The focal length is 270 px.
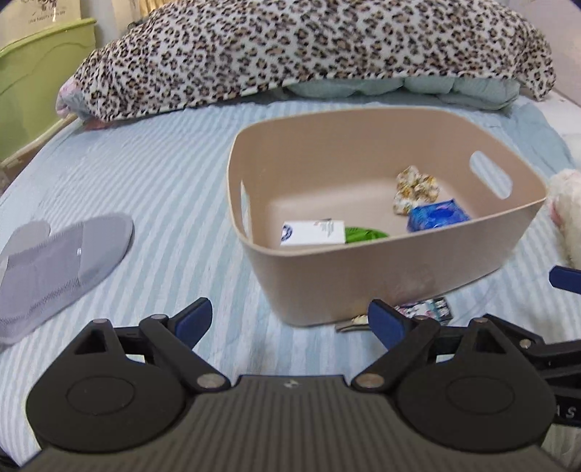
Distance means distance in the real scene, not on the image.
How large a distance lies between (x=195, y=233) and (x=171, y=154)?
0.235 metres

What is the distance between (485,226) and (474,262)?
57 mm

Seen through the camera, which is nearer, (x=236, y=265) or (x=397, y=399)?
(x=397, y=399)

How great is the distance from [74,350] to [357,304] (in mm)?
188

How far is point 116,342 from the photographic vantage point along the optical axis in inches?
2.78

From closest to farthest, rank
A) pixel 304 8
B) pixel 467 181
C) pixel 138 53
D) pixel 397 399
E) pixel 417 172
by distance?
pixel 397 399 → pixel 467 181 → pixel 417 172 → pixel 304 8 → pixel 138 53

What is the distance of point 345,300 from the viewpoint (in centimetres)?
19.5

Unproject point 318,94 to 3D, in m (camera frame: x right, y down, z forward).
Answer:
(0.064, -0.343, 0.591)

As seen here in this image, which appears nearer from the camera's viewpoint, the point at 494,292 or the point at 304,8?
the point at 494,292

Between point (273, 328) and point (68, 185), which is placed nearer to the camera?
point (273, 328)

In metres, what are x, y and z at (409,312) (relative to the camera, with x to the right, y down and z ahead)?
(0.098, 0.064, 0.206)

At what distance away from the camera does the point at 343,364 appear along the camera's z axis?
0.203 meters

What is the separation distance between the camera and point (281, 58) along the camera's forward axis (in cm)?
51.1

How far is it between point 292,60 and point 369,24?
195 millimetres

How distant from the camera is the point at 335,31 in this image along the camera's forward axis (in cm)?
45.5

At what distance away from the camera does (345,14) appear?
1.409ft

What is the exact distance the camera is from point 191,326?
11.2 cm

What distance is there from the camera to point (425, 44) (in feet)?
1.460

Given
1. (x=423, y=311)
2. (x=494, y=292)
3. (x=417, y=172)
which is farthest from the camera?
(x=417, y=172)

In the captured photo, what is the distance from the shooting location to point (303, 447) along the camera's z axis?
40 mm

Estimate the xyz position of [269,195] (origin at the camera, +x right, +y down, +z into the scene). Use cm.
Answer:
(-2.8, -5.0, 33.6)

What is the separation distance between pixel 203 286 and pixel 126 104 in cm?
63.8

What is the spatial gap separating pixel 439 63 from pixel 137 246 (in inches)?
27.75
